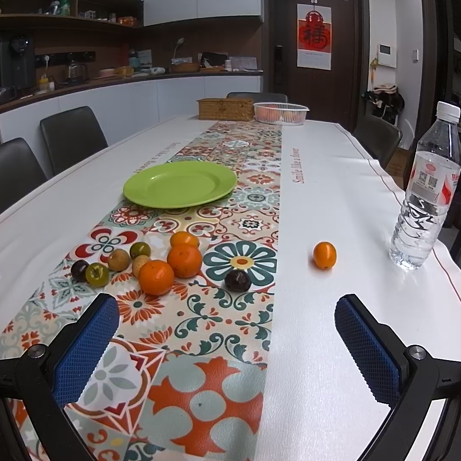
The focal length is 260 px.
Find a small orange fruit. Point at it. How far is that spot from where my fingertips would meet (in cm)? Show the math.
Where the fingertips would meet: at (229, 289), depth ~ 12.9 cm
Small orange fruit: at (324, 251), depth ~ 30.0 cm
Forward = object depth - fingertip depth = 30.0 - 12.9 = 17.1 cm
Right of the fingertips ~ 11.5 cm
Down from the fingertips ~ 0.5 cm
Straight-line distance = sqrt(forward**2 + right**2 + down**2) = sqrt(17.1**2 + 11.5**2 + 0.5**2) = 20.6 cm
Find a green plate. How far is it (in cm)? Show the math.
Location: (179, 183)
Opposite edges: (123, 191), (236, 177)
Size in pixels = sqrt((236 - 123)**2 + (191 - 177)**2) = 114 px
True size ~ 21.6 cm
Depth = focal length * true size / size in pixels = 260 * 21.6 / 114 = 49.3 cm
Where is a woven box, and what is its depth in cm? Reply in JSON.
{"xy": [212, 108], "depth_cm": 115.7}
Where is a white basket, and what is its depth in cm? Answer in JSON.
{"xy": [267, 112], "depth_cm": 109.5}
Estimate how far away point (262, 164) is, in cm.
62.4
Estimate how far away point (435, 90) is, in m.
1.282
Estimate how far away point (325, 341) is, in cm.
21.7
